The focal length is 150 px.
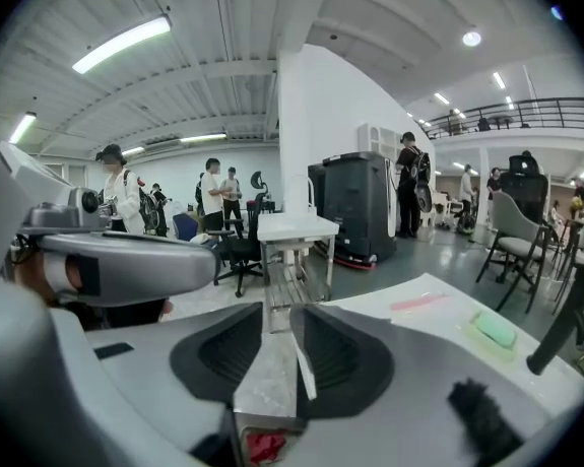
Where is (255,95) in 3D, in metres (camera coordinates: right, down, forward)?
(-0.650, -2.506, 2.159)

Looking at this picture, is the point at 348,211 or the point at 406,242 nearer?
the point at 348,211

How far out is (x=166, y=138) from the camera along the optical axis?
2.99m

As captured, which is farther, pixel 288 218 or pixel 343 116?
pixel 343 116

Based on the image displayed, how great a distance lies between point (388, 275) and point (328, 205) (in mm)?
850

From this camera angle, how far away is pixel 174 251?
0.07 meters

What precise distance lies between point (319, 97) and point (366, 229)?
221.3cm

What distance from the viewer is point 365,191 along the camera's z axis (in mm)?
1156

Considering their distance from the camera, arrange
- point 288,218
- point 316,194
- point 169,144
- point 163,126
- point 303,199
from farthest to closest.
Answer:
point 169,144 → point 163,126 → point 316,194 → point 303,199 → point 288,218

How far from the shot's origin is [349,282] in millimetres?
1120

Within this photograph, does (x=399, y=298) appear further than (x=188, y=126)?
No

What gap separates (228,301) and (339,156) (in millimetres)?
1665

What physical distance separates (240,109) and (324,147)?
206.8 cm

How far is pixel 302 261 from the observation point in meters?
1.61

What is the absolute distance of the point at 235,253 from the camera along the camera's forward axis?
142.8 centimetres

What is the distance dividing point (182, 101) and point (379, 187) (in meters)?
3.44

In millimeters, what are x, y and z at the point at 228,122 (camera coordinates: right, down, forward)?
(-1411, -2474, 2776)

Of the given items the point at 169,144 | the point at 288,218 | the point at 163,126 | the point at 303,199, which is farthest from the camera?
the point at 169,144

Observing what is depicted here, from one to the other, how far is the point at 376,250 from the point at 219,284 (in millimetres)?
1665

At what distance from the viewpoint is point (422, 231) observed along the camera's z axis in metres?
2.36

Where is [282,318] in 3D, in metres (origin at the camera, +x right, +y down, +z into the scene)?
(-0.072, 0.697, 1.167)

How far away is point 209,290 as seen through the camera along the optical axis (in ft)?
4.84

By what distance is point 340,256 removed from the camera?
1.38 m
